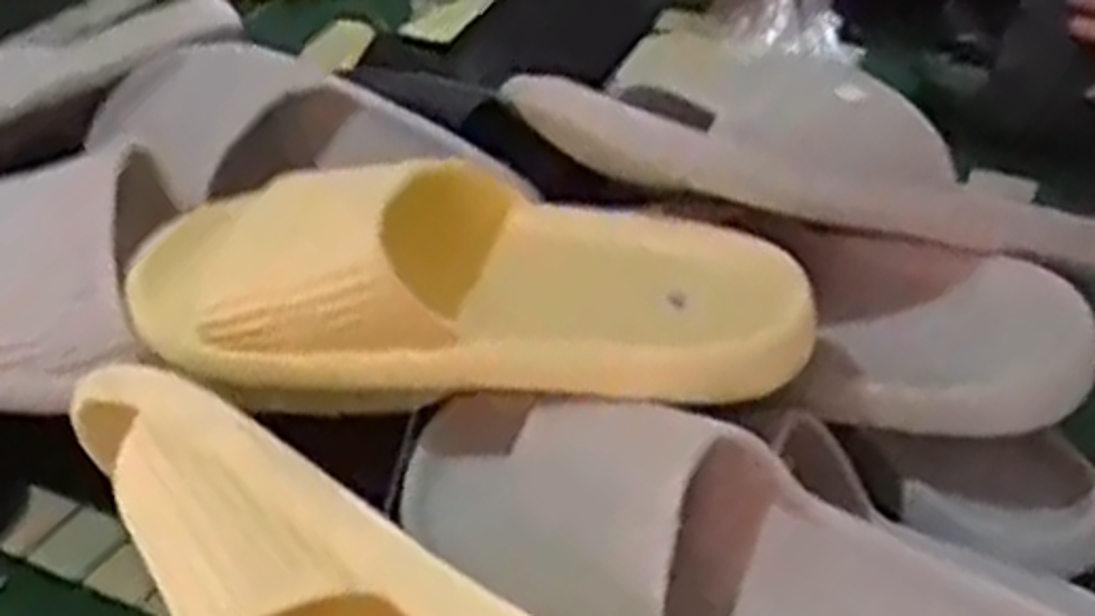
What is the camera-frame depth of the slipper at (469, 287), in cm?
58.6
